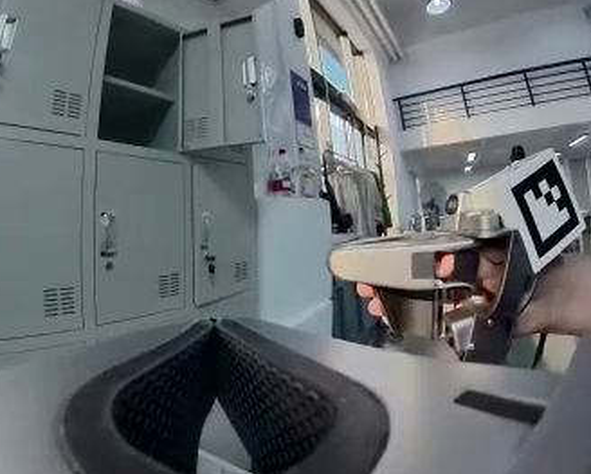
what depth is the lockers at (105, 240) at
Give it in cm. 52.9 centimeters.
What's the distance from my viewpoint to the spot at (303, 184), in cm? 131.7 centimeters.
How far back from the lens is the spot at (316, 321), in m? 1.292 meters.
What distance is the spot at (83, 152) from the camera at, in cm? 46.6 centimeters.
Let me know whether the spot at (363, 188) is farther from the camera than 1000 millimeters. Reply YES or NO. YES.
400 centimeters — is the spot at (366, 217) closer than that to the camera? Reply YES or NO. YES.
